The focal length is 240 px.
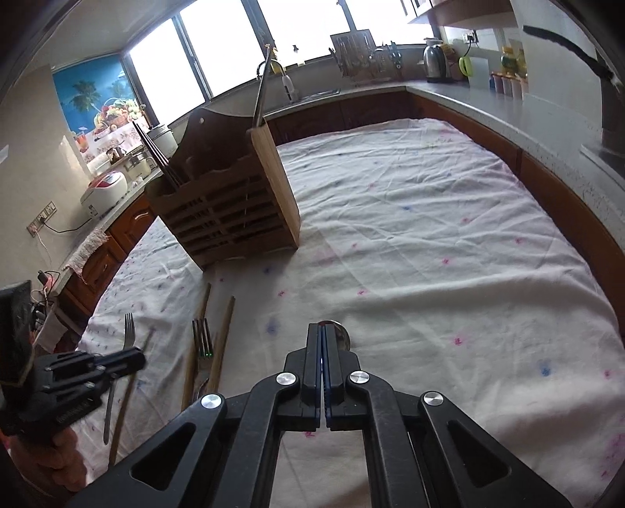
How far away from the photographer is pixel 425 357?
0.145 m

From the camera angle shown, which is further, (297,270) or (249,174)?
(297,270)

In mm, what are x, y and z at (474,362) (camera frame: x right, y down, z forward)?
(107, 64, 129)

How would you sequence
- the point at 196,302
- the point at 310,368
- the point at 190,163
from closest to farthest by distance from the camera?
the point at 310,368, the point at 190,163, the point at 196,302

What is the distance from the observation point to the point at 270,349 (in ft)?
0.619

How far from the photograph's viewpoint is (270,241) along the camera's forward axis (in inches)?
10.51

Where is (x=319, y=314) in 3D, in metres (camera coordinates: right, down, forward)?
(0.001, 0.039, 0.199)

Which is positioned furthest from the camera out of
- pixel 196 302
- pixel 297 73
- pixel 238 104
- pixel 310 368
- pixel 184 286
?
pixel 238 104

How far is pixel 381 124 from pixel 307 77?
135.4 centimetres

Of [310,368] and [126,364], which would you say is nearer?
[310,368]

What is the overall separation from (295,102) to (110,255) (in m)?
1.435

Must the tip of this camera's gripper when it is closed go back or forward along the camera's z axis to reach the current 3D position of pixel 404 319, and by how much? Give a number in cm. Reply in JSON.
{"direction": "forward", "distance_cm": 4.2}

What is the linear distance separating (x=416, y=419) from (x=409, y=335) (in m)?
0.107

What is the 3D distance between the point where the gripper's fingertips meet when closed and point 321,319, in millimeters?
67

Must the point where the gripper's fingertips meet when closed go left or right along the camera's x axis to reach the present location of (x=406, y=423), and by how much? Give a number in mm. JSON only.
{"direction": "right", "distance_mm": 27}

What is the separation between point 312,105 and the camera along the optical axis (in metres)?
1.032

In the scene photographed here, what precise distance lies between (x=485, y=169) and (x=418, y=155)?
120 millimetres

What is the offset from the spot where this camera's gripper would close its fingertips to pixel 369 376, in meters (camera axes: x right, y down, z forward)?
(0.017, 0.002, -0.051)

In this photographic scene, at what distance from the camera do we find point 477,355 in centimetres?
13.1

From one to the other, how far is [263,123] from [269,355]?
0.232 meters

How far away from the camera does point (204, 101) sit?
1565mm

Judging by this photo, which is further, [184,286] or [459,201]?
[184,286]

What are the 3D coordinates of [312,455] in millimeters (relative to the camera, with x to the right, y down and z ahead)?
(-3, 120, 120)

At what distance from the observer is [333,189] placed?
0.342m

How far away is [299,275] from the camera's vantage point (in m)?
0.239

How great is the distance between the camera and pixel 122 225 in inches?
35.31

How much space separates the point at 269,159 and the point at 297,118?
110.6 centimetres
